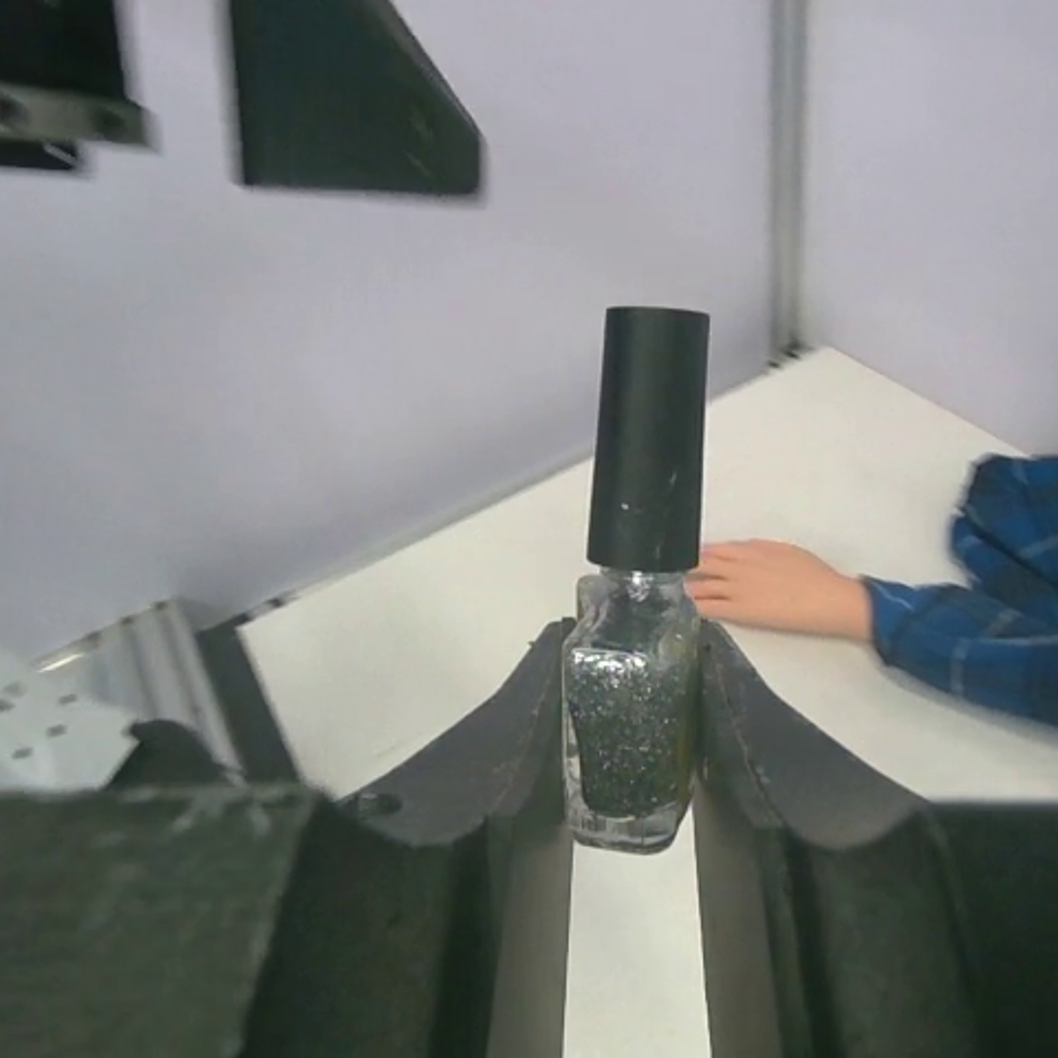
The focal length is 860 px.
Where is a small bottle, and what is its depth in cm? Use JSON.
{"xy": [633, 644], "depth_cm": 10.9}
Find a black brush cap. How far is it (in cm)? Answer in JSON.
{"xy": [644, 527], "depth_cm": 11.5}
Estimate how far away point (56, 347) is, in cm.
63.2
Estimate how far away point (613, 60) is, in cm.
75.5
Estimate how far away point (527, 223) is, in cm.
79.4
